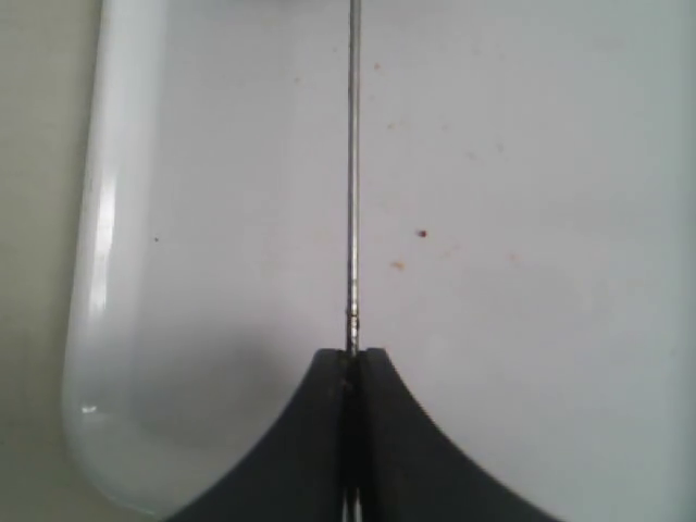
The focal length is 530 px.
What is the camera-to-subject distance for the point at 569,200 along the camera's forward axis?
0.431ft

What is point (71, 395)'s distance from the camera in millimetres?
174

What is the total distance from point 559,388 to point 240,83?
0.126 meters

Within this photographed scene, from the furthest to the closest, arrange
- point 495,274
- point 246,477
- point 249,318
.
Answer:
point 249,318 → point 495,274 → point 246,477

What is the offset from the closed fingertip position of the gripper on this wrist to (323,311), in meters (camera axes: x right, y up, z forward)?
(-0.008, 0.013, 0.031)

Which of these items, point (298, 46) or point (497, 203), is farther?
point (298, 46)

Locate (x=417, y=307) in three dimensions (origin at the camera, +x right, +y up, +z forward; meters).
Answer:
(0.019, -0.018, 0.142)

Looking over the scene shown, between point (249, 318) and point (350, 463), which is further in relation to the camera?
point (249, 318)

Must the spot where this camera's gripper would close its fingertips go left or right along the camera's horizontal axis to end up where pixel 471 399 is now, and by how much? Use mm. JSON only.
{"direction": "right", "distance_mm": 30}

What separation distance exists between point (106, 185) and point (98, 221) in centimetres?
1.2

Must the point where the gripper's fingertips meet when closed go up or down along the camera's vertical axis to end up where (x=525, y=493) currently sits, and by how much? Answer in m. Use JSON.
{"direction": "down", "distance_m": 0.027}

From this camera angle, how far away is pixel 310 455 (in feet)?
0.248

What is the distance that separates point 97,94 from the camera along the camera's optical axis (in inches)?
7.18

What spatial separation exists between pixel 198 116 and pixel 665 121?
0.431 feet

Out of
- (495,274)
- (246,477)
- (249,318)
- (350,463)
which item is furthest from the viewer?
(249,318)

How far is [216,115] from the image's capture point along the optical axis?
17.1 cm

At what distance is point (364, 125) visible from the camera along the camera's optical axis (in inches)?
5.98

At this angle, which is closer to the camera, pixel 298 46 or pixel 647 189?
pixel 647 189

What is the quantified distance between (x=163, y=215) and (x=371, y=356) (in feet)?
0.313

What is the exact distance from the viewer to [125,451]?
0.555 feet

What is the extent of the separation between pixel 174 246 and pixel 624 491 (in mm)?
139

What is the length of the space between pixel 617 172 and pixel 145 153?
141 mm

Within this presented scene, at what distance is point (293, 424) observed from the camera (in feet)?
0.276

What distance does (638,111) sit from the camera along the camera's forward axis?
0.421ft

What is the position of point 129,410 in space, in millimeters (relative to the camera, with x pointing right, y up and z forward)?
(-68, -54, 171)

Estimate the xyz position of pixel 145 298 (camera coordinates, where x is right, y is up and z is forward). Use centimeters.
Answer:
(-6.4, -1.9, 17.3)

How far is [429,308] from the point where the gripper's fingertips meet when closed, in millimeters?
33
